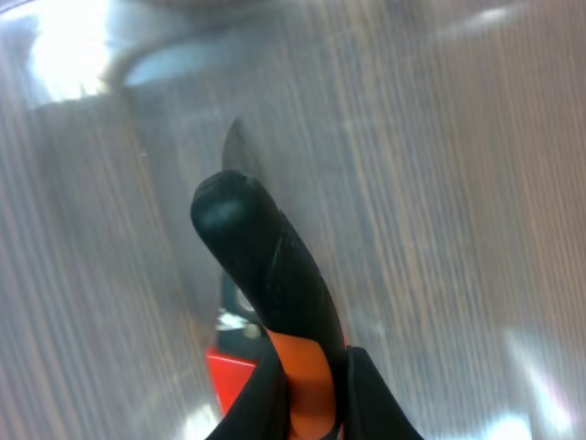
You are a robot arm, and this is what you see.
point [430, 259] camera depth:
16 centimeters
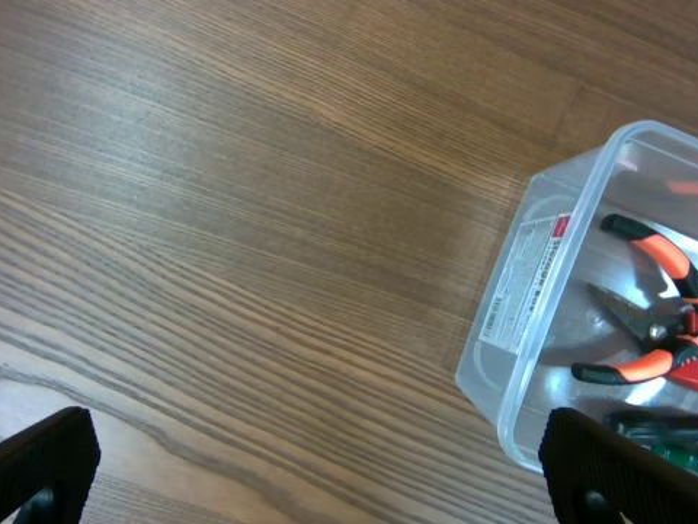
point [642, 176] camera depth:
33 centimeters
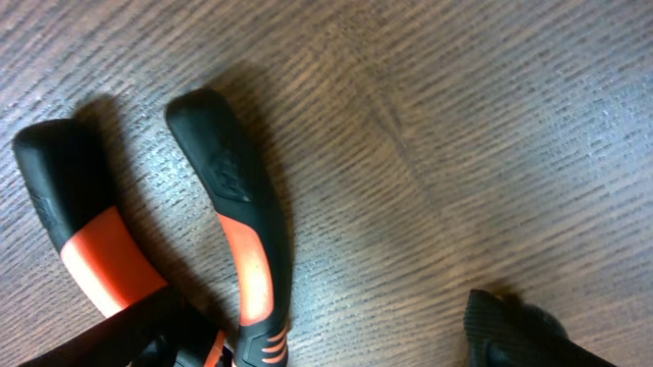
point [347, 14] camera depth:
7 centimeters
